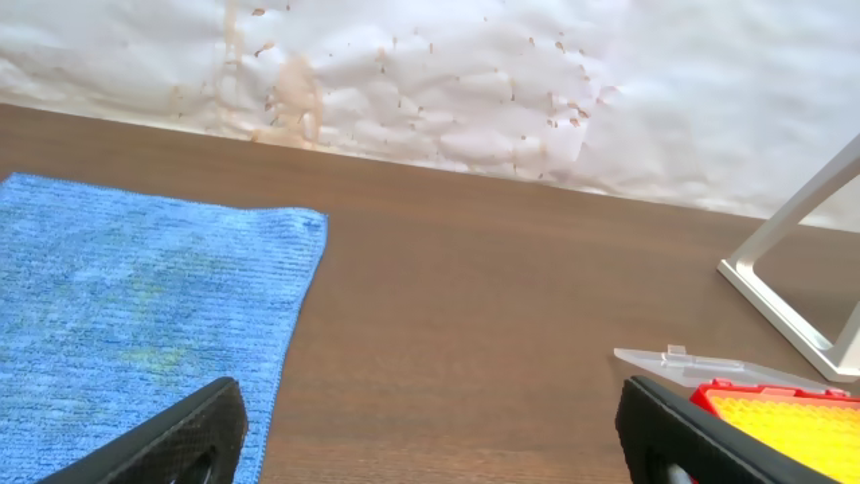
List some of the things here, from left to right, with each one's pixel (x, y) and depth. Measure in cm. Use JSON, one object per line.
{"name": "blue cloth", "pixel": [116, 307], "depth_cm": 30.3}
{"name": "red and yellow box", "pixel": [820, 432], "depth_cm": 24.6}
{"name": "white metal stand", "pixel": [839, 360], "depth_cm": 37.3}

